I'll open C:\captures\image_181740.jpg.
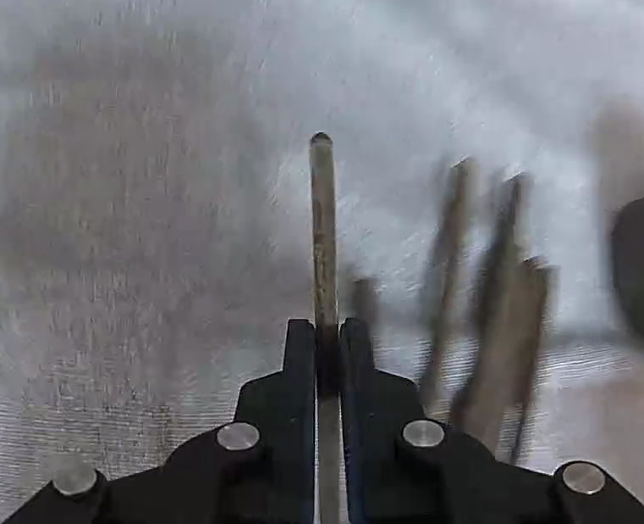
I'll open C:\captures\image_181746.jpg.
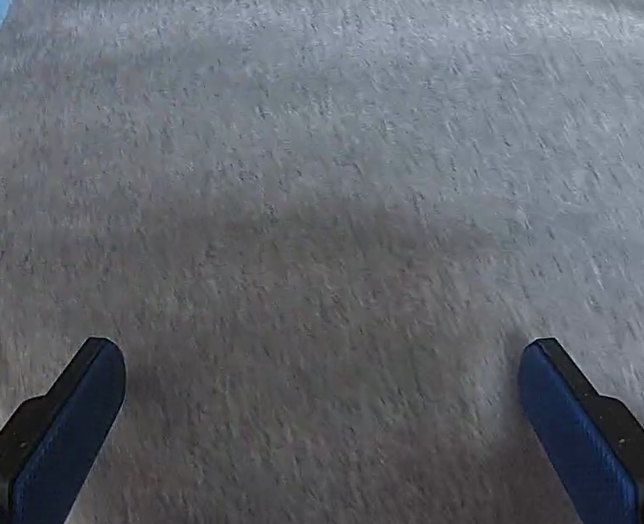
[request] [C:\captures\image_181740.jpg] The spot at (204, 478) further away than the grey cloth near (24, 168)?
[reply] No.
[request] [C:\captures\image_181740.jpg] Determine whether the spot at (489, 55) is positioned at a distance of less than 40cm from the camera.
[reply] Yes.
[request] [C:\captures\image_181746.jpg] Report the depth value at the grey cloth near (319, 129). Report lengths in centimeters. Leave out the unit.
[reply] 16.1
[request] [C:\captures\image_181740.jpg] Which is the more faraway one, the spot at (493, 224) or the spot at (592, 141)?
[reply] spot at (592, 141)
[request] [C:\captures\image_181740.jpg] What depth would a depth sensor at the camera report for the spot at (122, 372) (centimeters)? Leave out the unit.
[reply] 15.0
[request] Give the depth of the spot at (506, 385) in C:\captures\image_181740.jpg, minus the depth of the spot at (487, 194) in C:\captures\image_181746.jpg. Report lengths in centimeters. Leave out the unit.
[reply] 3.8
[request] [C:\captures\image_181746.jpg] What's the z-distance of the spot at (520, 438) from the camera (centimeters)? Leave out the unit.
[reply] 11.4
